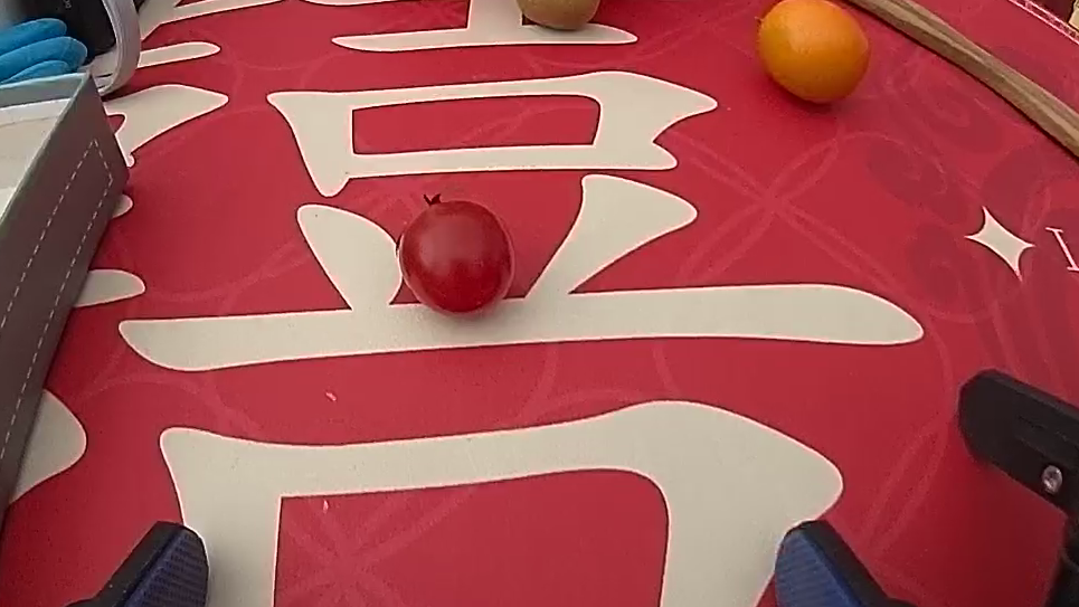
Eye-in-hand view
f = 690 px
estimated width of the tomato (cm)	2.2
